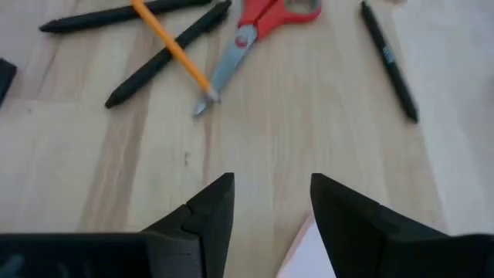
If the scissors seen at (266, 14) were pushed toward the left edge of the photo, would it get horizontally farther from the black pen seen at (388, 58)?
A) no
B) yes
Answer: B
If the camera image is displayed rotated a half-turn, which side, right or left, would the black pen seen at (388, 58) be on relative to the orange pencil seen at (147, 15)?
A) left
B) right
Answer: A
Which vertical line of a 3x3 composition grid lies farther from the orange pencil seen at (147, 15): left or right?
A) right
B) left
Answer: A
